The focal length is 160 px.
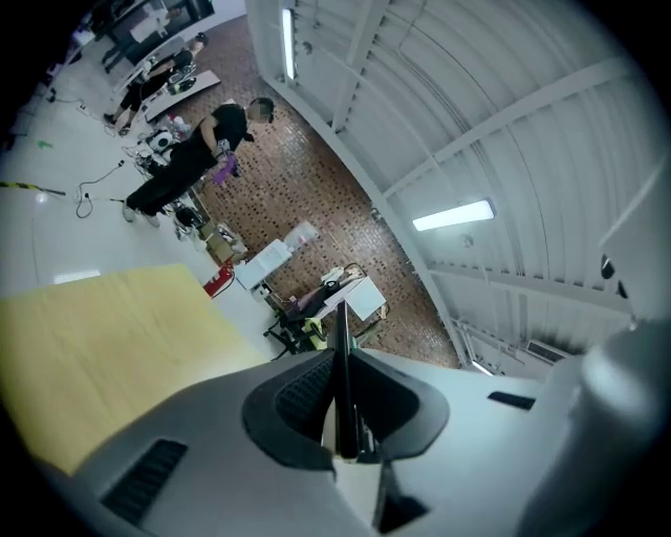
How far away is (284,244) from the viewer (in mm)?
2150

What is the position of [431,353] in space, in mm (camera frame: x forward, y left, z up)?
(3289, -2227, -2037)

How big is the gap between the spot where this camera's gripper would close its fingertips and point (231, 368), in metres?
0.459

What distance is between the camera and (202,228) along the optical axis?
66.75 inches

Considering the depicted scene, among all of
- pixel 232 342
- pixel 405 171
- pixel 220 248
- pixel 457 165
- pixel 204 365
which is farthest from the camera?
pixel 405 171

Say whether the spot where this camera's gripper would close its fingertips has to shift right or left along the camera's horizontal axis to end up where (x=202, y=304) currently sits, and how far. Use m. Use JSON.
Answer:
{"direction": "left", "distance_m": 0.448}

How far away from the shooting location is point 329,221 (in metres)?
2.506

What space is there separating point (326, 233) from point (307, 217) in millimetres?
395

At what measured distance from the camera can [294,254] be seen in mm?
2463

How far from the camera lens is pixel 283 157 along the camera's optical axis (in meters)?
2.239

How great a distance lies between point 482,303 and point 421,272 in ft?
4.217

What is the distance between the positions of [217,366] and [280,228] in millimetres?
2335

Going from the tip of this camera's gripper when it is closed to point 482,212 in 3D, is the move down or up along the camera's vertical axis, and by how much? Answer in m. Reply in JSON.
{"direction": "up", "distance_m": 0.565}

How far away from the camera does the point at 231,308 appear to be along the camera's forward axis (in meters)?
1.563

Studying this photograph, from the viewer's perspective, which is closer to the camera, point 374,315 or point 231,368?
point 231,368

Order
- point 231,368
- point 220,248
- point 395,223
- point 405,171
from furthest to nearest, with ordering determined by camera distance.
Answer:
point 395,223
point 405,171
point 220,248
point 231,368

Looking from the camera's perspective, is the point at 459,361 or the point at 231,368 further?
the point at 459,361

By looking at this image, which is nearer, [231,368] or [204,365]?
[204,365]

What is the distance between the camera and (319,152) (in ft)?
7.641

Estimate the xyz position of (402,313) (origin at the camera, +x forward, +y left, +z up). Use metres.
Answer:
(2.958, -1.229, -0.844)

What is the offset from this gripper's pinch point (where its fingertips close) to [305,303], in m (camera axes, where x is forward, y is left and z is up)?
(1.925, 0.456, -0.385)

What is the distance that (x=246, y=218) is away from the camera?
7.418ft

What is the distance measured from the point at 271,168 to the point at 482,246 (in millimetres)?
3376

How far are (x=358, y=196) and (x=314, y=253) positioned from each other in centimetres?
121.6

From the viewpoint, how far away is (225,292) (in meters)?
1.656

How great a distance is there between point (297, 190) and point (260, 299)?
1.793m

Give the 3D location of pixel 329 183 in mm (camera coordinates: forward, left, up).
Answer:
(2428, 165, 1447)
